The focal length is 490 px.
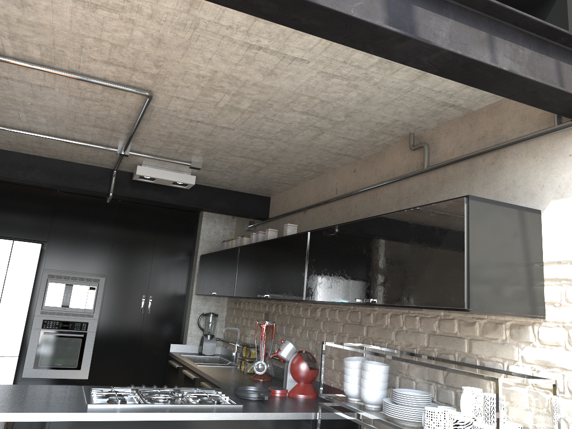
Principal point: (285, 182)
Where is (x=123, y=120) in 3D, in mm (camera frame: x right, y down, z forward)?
(-984, -374, 2986)

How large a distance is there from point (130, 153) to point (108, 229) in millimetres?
1902

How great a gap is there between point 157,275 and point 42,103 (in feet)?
9.38

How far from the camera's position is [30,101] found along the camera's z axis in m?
2.82

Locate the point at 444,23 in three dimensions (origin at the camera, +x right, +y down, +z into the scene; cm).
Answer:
(51, -51, 159)

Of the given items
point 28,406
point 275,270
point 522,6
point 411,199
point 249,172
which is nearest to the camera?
point 522,6

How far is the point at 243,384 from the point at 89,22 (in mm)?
2563

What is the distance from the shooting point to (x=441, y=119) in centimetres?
255

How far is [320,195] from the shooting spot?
3.78 m

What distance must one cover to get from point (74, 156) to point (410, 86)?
279 centimetres

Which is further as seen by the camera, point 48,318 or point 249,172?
point 48,318

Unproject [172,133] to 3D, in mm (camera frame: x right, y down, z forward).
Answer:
(-725, -310, 3151)

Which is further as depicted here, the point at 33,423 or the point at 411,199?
the point at 33,423

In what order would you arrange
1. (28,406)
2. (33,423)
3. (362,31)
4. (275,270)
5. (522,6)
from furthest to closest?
(33,423)
(275,270)
(28,406)
(522,6)
(362,31)

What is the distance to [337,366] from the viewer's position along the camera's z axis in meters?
3.14

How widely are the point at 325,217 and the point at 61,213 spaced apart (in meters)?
2.93

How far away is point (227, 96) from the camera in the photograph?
2.51 m

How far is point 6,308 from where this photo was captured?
467cm

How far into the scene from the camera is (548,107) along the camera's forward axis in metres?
1.80

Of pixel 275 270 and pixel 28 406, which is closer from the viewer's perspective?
pixel 28 406

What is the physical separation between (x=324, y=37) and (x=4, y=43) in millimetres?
1520

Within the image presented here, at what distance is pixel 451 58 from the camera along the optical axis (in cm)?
153

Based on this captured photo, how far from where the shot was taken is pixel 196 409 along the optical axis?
253 cm
